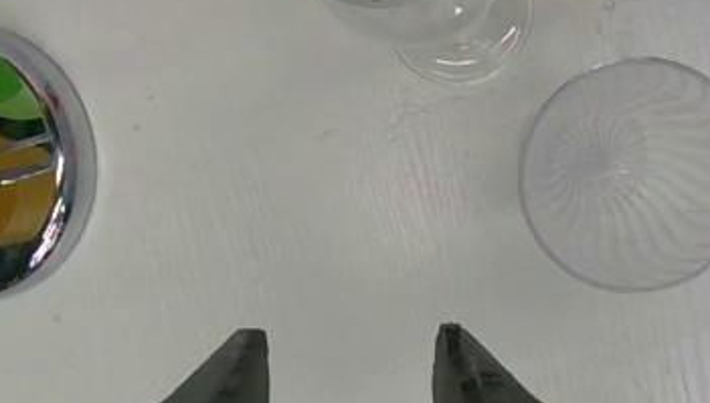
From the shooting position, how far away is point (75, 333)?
18.25 inches

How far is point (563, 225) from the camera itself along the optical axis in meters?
0.206

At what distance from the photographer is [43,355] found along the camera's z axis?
0.468m

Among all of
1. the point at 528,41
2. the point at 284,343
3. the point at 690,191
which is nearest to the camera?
the point at 690,191

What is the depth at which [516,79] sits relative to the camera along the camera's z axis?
406mm

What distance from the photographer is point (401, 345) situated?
428 mm

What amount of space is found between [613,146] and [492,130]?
20.9 cm

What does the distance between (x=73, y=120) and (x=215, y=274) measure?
0.106m

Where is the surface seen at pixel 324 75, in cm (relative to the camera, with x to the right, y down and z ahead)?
(-1.5, -6.0, 42.5)

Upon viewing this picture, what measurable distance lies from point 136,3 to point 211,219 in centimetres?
11.5

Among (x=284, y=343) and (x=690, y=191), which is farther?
(x=284, y=343)

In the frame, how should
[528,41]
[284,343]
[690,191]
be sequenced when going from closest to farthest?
[690,191] → [528,41] → [284,343]

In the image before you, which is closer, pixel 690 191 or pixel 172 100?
pixel 690 191

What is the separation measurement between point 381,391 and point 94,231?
0.171 metres

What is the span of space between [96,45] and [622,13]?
25.8cm

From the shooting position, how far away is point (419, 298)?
0.424 metres

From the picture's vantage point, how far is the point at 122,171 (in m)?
0.451

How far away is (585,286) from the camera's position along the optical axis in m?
0.408

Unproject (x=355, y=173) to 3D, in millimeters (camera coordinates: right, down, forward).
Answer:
(0, -13, 425)

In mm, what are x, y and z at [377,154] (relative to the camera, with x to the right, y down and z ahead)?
(11, -22, 423)

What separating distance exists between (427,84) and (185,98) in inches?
4.82

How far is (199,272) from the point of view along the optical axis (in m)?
0.446
